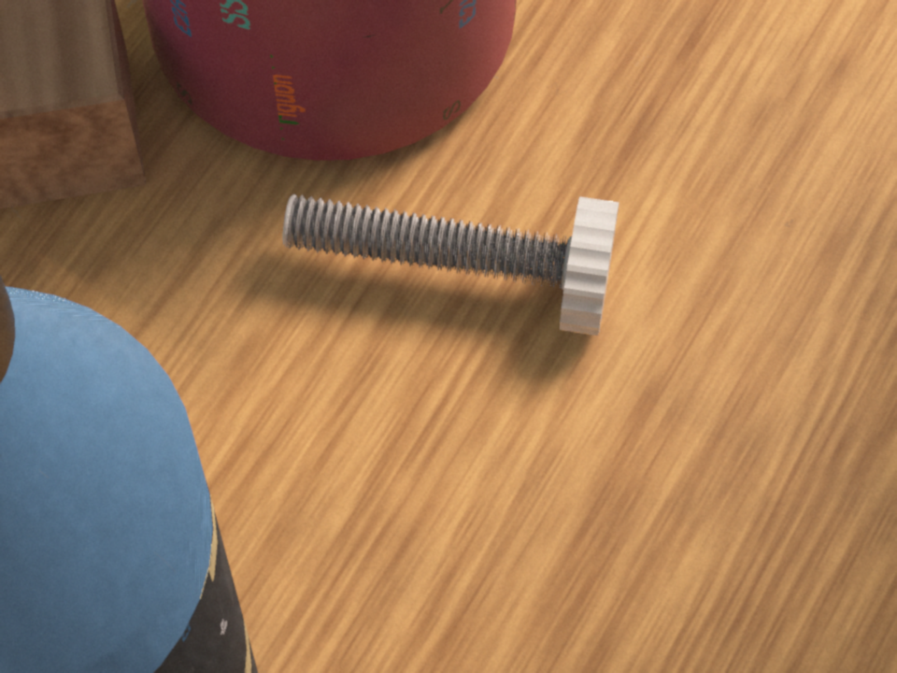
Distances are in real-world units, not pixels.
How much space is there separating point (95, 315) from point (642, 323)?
181mm

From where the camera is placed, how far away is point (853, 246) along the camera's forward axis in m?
0.470

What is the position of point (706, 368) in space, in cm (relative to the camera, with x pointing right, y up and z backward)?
(5.6, -0.7, -45.6)

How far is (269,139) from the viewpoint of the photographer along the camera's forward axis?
46.9 cm

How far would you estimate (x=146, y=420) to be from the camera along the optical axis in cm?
28.9

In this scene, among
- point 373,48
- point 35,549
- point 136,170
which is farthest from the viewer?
point 136,170

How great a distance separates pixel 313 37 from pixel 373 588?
0.371 ft

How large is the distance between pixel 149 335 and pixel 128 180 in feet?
0.123

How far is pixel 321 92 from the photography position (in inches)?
17.67

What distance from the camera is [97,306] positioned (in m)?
0.464

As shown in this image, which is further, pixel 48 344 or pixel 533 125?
pixel 533 125

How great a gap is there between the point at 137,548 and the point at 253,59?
0.588 ft

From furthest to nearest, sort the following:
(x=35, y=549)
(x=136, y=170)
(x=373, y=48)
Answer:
(x=136, y=170) → (x=373, y=48) → (x=35, y=549)

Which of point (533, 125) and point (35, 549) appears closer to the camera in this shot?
point (35, 549)

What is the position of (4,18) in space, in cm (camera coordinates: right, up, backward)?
(-9.5, 6.8, -45.3)

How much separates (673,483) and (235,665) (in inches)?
4.98

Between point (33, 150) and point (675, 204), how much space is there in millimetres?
142

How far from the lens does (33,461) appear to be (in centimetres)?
26.7

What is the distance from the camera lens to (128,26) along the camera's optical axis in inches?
19.57

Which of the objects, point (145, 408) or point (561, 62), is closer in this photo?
point (145, 408)

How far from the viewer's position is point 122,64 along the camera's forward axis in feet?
1.520

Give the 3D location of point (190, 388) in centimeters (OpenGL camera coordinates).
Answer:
(-5.6, -1.1, -45.5)

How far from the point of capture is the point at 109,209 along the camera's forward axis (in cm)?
47.5
